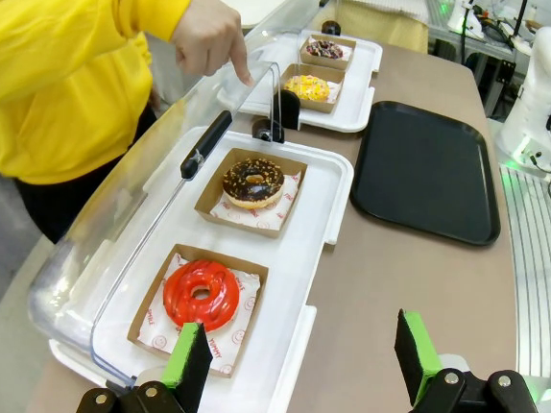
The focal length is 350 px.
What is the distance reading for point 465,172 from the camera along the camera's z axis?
59.6 cm

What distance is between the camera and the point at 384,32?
4.875ft

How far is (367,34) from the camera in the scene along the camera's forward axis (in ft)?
5.031

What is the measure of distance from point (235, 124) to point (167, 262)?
1.058 ft

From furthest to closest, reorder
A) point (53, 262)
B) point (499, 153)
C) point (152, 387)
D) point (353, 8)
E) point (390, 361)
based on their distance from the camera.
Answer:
point (353, 8) > point (499, 153) > point (390, 361) > point (53, 262) > point (152, 387)

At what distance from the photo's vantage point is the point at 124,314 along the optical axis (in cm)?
40.4

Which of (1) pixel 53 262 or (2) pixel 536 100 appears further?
(2) pixel 536 100

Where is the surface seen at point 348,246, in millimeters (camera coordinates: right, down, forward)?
(105, 56, 485)

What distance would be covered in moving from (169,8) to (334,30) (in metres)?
0.728

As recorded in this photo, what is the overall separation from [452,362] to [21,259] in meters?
2.033

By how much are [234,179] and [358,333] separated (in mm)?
285

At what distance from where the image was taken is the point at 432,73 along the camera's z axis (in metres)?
0.856

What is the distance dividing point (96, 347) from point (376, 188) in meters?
0.480

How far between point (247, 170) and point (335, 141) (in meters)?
0.197

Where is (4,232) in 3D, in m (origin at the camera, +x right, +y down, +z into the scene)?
(-1.595, 0.138, 1.602)

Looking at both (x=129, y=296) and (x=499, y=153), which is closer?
(x=129, y=296)

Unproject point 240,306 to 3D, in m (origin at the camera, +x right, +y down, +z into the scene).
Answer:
(-0.042, 0.120, 0.404)

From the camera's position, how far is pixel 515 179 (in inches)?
31.34

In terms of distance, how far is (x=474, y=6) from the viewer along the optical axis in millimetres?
1691

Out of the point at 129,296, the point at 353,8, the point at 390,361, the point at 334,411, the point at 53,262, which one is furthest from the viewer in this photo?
the point at 353,8

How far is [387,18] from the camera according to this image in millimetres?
1428

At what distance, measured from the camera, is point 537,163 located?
80.2 cm

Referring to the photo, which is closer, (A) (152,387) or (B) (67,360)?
(A) (152,387)
